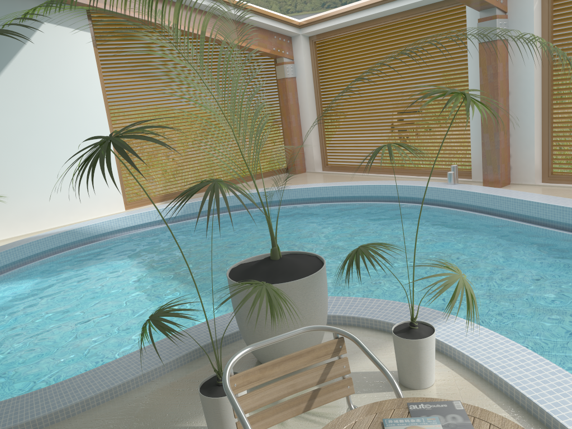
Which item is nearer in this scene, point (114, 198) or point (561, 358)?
point (561, 358)

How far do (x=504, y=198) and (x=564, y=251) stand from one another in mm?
1515

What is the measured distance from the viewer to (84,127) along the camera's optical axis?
29.0 feet

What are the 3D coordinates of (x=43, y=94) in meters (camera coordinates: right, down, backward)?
(-4.10, -2.03, -8.38)

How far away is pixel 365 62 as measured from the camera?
1021 cm

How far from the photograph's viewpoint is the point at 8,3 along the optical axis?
312 inches

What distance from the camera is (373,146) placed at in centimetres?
1052

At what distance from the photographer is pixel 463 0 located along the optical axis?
6929 millimetres

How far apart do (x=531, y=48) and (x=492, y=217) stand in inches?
98.6

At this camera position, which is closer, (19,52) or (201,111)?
(19,52)

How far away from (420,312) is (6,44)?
25.6 feet

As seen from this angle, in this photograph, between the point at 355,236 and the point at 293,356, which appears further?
the point at 355,236

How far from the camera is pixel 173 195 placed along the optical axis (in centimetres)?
1022

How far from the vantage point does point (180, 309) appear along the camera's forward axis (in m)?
2.45

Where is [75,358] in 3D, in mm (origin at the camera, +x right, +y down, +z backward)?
(-1840, 1255, -4323)

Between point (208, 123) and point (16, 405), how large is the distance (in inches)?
559

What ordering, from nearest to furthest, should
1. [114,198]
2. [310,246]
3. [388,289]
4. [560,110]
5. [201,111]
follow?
1. [388,289]
2. [310,246]
3. [114,198]
4. [560,110]
5. [201,111]

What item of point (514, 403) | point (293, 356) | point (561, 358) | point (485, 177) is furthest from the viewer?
point (485, 177)

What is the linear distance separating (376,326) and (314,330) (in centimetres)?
158

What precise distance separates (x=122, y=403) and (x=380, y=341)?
1740mm

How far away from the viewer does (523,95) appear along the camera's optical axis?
7.37m

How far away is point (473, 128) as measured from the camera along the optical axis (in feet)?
26.6

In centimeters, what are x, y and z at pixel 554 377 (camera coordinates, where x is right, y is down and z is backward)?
(145, 88, -268)
